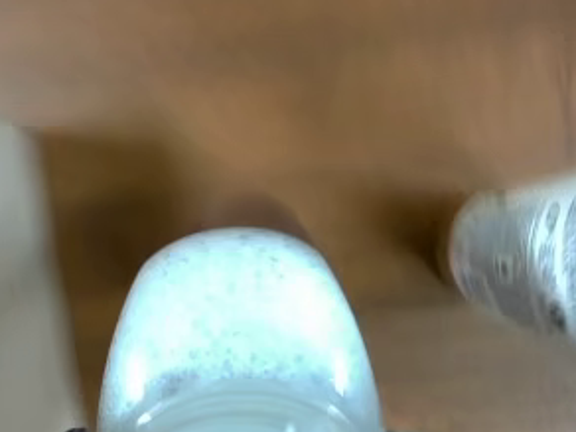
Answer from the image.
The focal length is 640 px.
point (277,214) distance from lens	27.6 centimeters
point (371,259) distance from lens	27.6 centimeters
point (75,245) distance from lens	27.5 centimeters
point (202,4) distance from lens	27.6 centimeters
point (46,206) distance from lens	27.4 centimeters
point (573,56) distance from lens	27.7 centimeters
